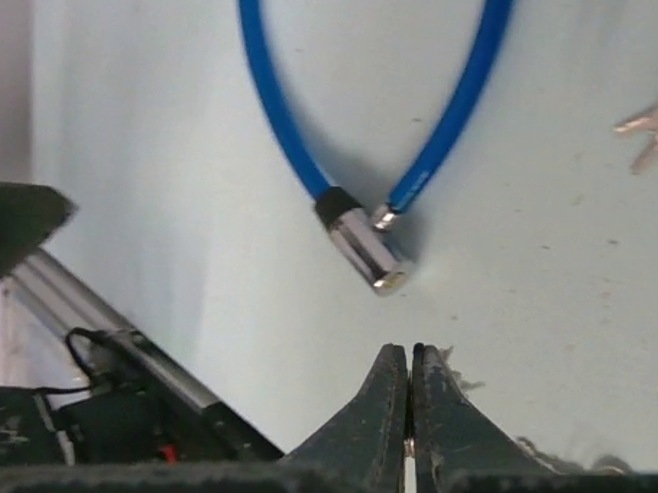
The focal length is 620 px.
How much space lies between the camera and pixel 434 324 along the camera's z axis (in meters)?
0.30

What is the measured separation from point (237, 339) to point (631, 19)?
0.30 metres

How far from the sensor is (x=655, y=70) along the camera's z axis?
21.5 centimetres

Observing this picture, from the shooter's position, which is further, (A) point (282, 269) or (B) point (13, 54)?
(B) point (13, 54)

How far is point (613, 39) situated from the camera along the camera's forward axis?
0.737 feet

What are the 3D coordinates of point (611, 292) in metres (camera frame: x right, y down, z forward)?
(0.113, 0.018, 0.235)

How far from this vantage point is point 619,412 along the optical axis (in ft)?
0.78

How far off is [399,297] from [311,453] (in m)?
0.24

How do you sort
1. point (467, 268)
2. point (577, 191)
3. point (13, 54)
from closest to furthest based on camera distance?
point (577, 191), point (467, 268), point (13, 54)

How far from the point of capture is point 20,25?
2.090 ft

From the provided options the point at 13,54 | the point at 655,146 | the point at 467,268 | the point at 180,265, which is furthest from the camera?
the point at 13,54

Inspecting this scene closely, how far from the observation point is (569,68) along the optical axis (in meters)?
0.24

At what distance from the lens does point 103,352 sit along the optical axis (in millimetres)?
531

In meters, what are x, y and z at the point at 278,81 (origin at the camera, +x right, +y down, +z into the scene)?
(-0.027, -0.092, 0.363)

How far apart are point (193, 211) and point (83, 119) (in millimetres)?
163

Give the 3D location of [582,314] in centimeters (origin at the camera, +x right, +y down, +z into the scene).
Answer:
(10.5, 2.8, 24.5)

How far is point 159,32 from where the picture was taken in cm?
44.4

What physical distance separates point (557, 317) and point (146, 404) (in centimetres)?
34.0

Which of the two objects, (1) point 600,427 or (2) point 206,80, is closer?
(1) point 600,427

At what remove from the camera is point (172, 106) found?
0.44 m

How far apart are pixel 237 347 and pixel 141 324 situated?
12.8 centimetres

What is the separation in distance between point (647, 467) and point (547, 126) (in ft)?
0.47

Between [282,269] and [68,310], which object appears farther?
[68,310]
